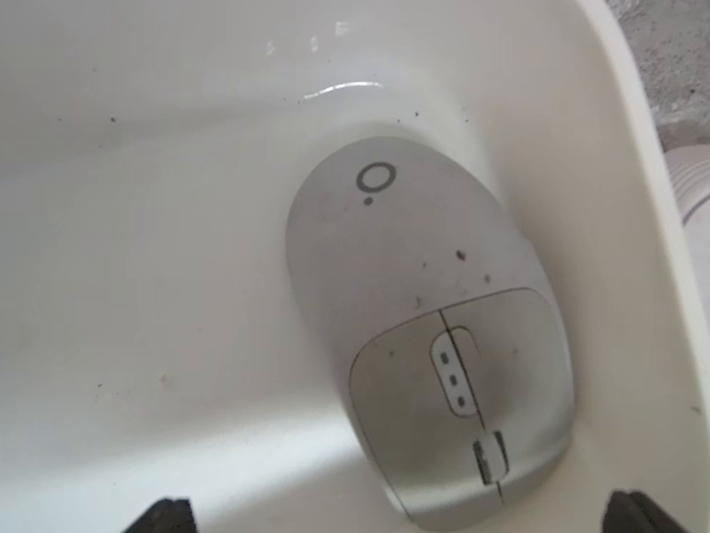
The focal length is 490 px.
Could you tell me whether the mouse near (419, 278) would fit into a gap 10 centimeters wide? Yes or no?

yes

